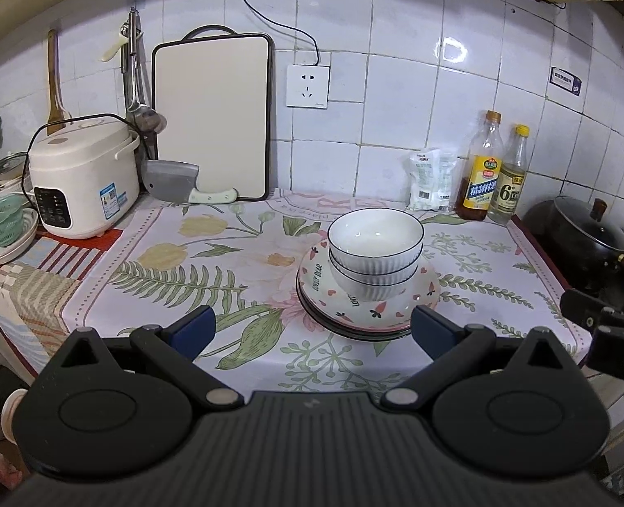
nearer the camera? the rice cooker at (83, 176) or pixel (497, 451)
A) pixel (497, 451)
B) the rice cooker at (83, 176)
A
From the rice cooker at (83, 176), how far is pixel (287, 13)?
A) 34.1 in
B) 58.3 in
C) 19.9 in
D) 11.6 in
C
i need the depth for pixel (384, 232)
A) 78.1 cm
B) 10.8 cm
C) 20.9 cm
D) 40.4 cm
D
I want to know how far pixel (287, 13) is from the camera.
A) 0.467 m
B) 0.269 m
A
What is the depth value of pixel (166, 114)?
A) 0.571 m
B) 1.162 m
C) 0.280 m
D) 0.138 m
A
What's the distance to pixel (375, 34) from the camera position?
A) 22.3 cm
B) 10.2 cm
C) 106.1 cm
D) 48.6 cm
D
